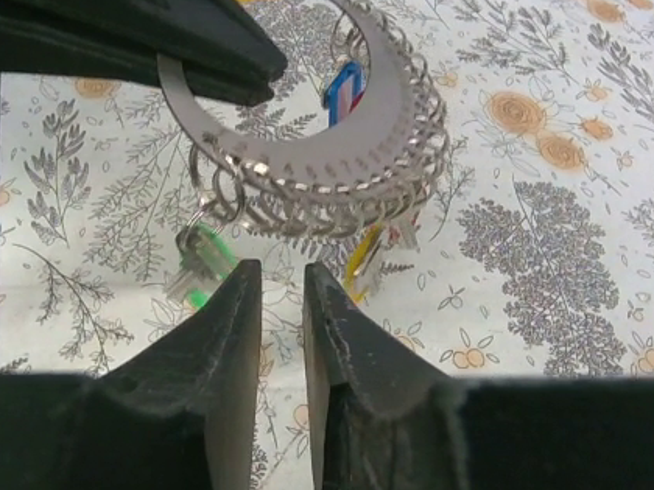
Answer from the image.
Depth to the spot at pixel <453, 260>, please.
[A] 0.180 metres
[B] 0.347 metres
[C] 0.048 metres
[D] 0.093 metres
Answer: B
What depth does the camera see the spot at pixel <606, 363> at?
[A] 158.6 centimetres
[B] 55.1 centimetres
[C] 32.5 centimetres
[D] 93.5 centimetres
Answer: C
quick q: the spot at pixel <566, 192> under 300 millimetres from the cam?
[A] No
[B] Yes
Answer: A
